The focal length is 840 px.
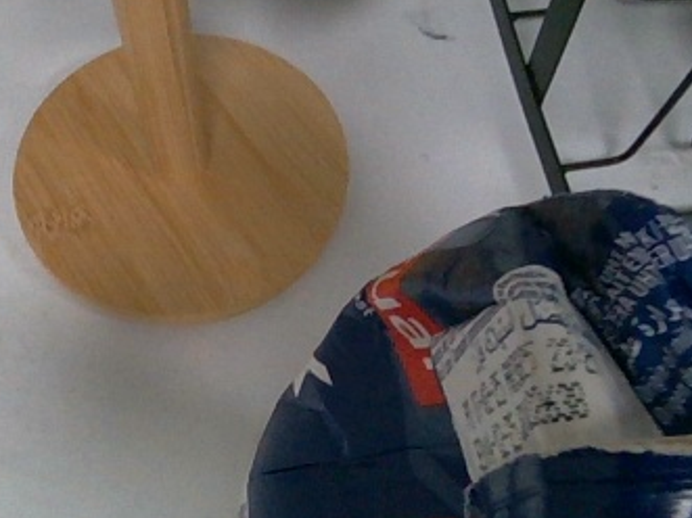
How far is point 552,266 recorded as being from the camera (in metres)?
0.09

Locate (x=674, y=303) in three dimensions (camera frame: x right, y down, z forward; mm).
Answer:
(30, 4, 82)

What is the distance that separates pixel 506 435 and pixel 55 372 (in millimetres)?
232

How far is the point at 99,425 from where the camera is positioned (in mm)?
274

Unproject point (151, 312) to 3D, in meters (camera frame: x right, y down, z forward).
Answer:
(-0.066, 0.018, 0.280)

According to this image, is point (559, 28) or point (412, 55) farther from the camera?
point (412, 55)

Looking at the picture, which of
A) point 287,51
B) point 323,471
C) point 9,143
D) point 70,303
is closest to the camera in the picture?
point 323,471

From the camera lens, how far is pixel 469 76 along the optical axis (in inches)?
13.84

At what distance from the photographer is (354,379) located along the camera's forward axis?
13.6 centimetres

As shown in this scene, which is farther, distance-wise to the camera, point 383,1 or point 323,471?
point 383,1

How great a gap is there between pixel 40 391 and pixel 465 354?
220 millimetres

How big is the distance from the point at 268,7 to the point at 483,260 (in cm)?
28.9

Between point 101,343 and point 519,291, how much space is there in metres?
0.23

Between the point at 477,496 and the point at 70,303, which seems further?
the point at 70,303

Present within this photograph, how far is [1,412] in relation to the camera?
0.895ft

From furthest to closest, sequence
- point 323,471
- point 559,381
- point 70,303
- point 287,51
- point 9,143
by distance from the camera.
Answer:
1. point 287,51
2. point 9,143
3. point 70,303
4. point 323,471
5. point 559,381

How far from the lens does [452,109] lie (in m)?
0.34

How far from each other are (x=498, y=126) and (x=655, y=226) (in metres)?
0.26

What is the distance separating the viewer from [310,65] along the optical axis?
1.142 feet

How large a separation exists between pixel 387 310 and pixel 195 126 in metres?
0.17

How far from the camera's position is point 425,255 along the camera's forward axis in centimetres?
11.6

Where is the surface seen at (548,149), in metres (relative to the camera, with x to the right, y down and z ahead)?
(0.076, -0.042, 0.327)

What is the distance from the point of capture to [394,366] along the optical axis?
5.04 inches
